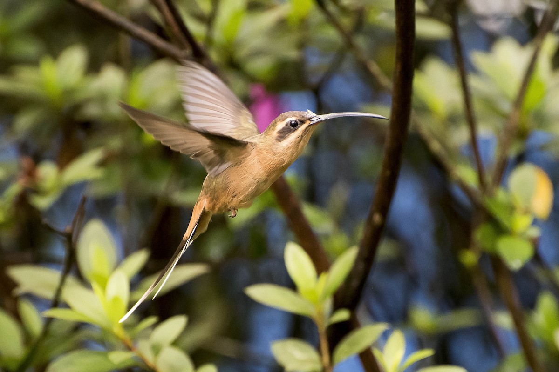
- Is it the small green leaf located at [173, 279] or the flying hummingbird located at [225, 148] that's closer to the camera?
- It looks like the flying hummingbird is nearer.
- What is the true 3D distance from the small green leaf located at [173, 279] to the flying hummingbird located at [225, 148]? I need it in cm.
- approx 12.9cm
